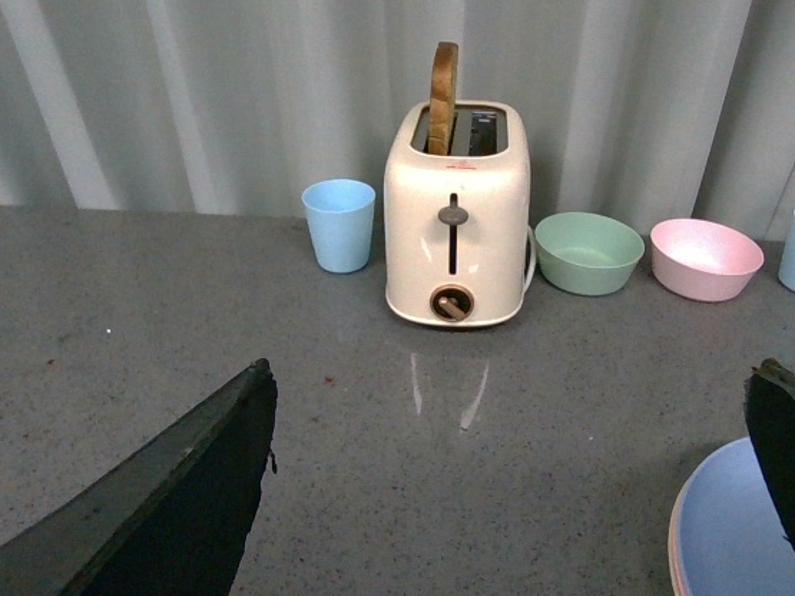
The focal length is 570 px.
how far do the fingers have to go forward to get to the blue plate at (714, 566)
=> about 5.1 in
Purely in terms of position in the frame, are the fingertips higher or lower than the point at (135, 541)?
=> higher
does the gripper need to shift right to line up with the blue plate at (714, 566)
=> yes
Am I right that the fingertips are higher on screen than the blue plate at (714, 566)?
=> yes
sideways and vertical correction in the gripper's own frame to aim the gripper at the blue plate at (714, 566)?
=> 5.9 in to the right / 10.5 in down
